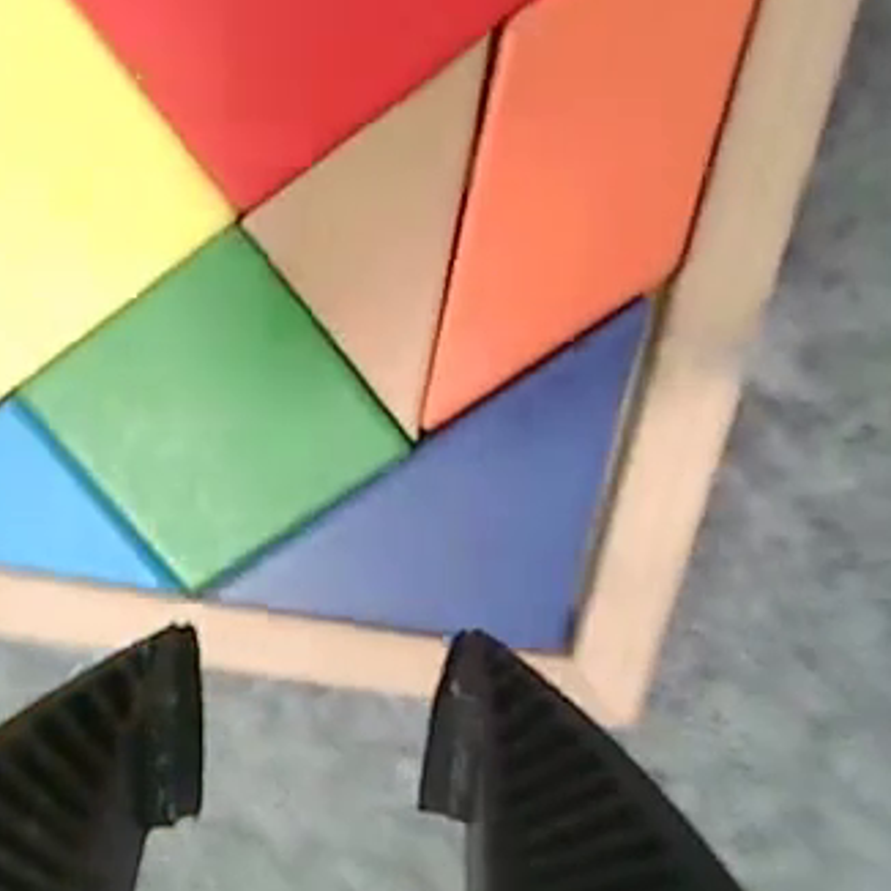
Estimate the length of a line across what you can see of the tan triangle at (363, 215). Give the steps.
True span ≈ 2.3 cm
Endpoints: (271, 198), (453, 233)
Span in the image = √((453 − 271)² + (233 − 198)²) = 185 px
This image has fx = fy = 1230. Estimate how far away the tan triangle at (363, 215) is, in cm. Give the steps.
Depth = focal length × true span / span in the image = 1230 × 2.3 / 185 = 15.3 cm
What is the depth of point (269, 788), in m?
0.19
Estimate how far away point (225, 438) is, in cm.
16.5
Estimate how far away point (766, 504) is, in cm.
16.9
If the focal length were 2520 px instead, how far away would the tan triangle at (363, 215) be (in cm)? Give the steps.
Depth = focal length × true span / span in the image = 2520 × 2.3 / 185 = 31.3 cm
